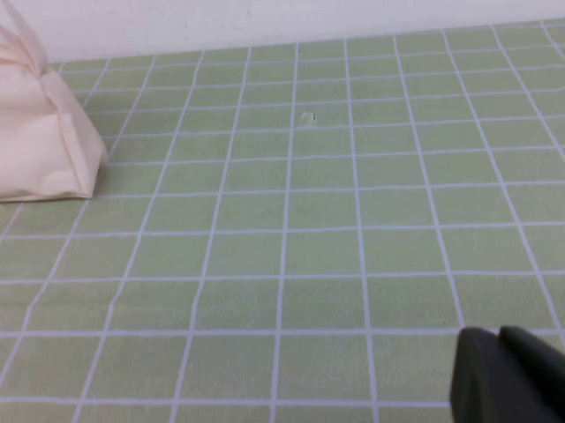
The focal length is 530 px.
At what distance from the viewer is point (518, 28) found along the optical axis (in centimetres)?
51.4

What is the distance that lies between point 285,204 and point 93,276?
12.9 centimetres

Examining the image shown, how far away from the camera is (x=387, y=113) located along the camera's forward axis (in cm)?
42.3

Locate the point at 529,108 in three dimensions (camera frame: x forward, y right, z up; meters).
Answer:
(0.416, 0.197, 0.085)

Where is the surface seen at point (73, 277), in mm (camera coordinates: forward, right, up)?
(318, -120, -36)

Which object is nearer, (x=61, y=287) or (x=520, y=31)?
(x=61, y=287)

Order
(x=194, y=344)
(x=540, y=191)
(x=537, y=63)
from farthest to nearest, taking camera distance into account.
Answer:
(x=537, y=63) > (x=540, y=191) > (x=194, y=344)

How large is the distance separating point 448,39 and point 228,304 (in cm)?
35.7

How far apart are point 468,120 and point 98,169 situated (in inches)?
11.03

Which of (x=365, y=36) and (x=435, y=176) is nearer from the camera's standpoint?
(x=435, y=176)

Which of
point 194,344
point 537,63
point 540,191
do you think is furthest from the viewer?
point 537,63

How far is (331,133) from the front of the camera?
1.341 feet

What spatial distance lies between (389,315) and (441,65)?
277mm

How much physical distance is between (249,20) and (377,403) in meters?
0.388

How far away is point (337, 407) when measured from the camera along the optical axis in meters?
0.251

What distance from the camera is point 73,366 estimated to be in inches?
10.81

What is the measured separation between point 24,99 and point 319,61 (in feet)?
0.877

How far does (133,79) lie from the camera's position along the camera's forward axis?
48.6cm

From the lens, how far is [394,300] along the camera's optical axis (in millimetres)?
293

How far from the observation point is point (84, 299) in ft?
1.002

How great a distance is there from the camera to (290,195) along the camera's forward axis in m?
0.361

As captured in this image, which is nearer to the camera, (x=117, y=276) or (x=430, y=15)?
(x=117, y=276)

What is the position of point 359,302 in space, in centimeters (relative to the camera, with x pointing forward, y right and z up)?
(29.3, 4.7, -4.7)
